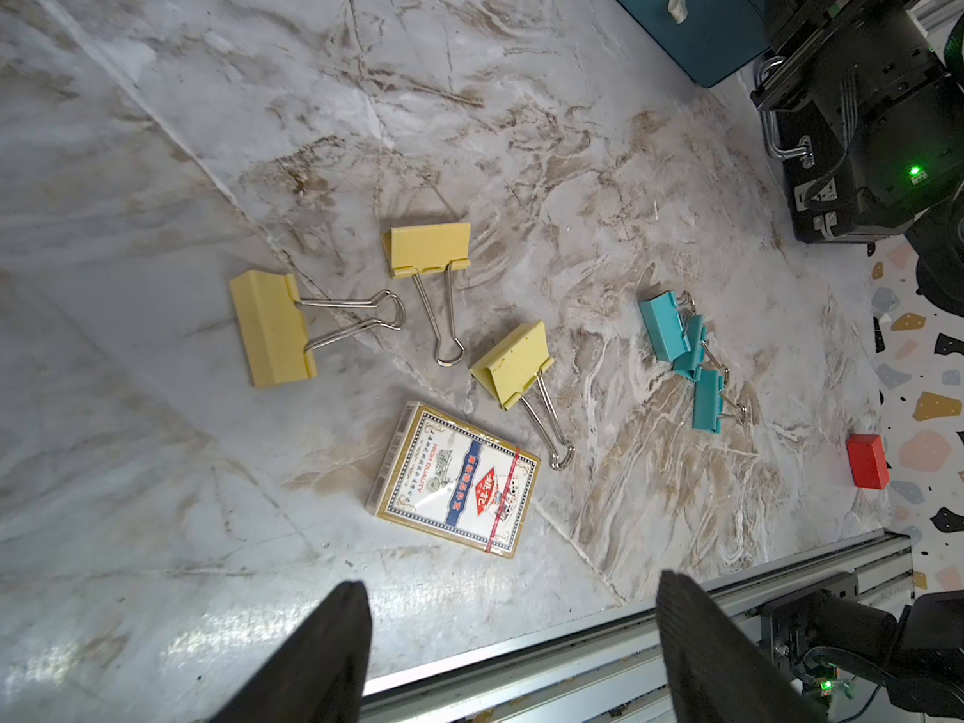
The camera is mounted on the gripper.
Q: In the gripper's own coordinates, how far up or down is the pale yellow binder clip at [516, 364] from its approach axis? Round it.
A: down: 4 cm
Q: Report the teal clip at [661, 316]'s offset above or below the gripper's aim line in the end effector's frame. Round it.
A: down: 4 cm
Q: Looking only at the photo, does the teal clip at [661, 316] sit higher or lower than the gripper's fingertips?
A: higher
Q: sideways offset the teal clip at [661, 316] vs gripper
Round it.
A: right: 12 cm
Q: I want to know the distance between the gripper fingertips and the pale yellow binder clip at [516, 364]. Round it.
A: 18 cm
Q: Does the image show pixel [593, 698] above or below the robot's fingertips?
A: below
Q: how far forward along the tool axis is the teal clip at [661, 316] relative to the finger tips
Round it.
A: 26 cm
